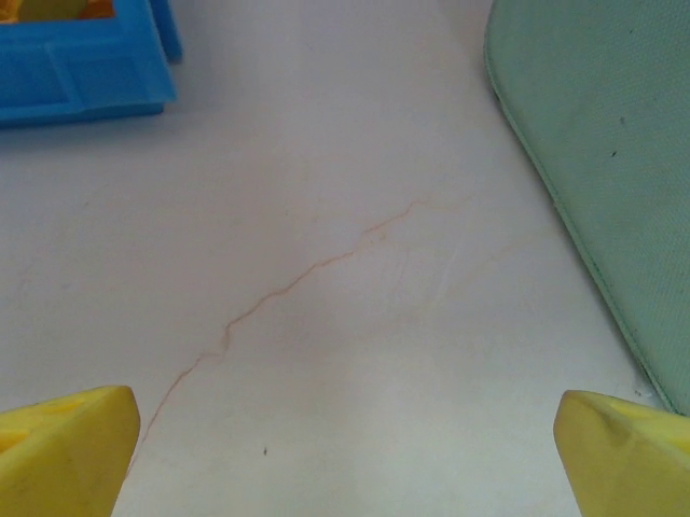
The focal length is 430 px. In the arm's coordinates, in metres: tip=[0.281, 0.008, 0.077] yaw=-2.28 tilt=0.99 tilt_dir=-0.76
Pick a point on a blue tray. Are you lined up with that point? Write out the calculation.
Blue tray: pixel (70, 70)
Spot straight below the gripper: (334, 443)
Offset right in the image ~ -0.113 m
Offset up in the image ~ 0.133 m
Image right, in the arm's axes = (cos(yaw), sin(yaw)) = (cos(-2.28), sin(-2.28)) = (-0.651, -0.759)
Image up, in the arm's axes = (-sin(yaw), cos(yaw)) = (0.759, -0.651)
Move = offset right * image right + offset up * image up = -0.113 * (-0.651, -0.759) + 0.133 * (0.759, -0.651) = (0.175, -0.001) m
Target = tip + move = (0.281, 0.008) + (0.175, -0.001) = (0.456, 0.007) m
Distance to move = sqrt(0.175**2 + (-0.001)**2) = 0.175 m
Lined up (within 0.02 m)? 0.175 >= 0.02, so no
